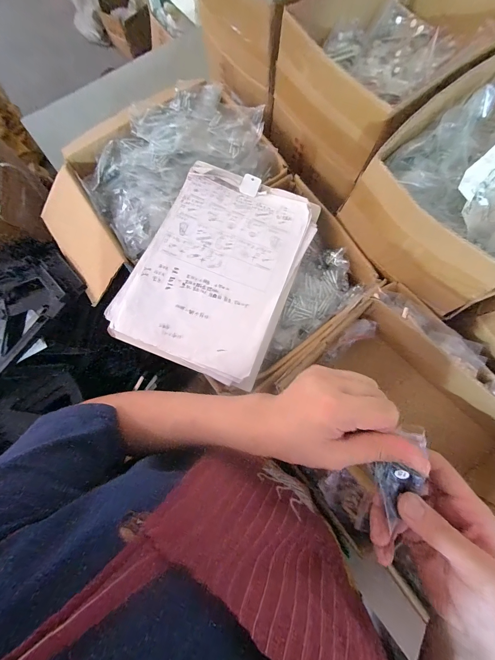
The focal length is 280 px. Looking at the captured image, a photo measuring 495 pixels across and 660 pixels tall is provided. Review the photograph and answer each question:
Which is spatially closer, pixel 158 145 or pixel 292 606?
pixel 292 606

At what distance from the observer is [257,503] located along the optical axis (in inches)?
9.45

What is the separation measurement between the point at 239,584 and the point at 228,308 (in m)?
0.308

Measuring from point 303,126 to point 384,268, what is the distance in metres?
0.307

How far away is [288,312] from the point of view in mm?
443

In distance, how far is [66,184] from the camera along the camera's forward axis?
0.491 metres

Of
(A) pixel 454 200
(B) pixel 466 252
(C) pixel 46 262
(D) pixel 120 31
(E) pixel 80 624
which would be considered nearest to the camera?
(E) pixel 80 624

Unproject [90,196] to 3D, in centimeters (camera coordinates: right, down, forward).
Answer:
(-26.5, -22.5, 46.6)

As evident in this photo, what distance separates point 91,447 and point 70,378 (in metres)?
0.316

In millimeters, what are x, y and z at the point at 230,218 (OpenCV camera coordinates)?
(-27, -181, 448)

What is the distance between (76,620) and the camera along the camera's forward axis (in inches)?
5.27

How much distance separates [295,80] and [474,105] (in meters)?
0.266

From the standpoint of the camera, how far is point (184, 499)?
8.05 inches

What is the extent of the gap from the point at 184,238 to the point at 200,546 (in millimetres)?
388

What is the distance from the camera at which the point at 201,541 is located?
0.603 feet

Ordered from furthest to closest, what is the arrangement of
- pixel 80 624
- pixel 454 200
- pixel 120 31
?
pixel 120 31 → pixel 454 200 → pixel 80 624

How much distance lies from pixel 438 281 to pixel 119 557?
0.455 meters

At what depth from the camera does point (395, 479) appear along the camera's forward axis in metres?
0.218

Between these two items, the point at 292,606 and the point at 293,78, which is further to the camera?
the point at 293,78

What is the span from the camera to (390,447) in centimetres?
20.3

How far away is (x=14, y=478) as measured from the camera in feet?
0.675

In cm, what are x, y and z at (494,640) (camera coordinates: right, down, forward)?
(18.2, 22.8, 20.3)
